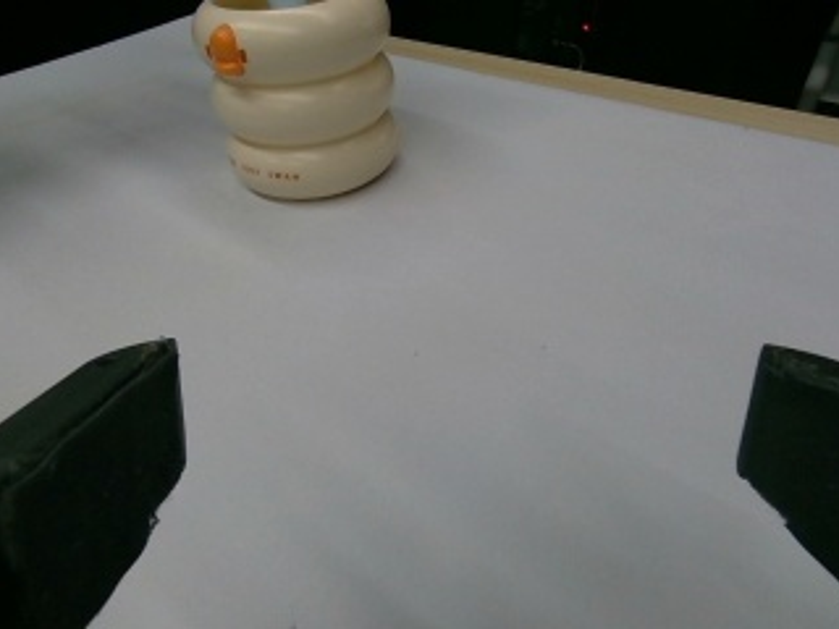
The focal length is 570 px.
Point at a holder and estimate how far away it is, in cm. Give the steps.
Location: (300, 100)
Endpoints: (212, 103), (390, 92)
Size in the image = sqrt((390 - 212)^2 + (103 - 92)^2) = 178 px
Physical size ≈ 9.5 cm
Distance = focal length * physical size / size in the image = 570 * 9.5 / 178 = 30.4 cm
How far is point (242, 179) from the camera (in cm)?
32.8
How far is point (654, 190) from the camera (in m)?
0.309
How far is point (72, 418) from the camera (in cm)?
6.4
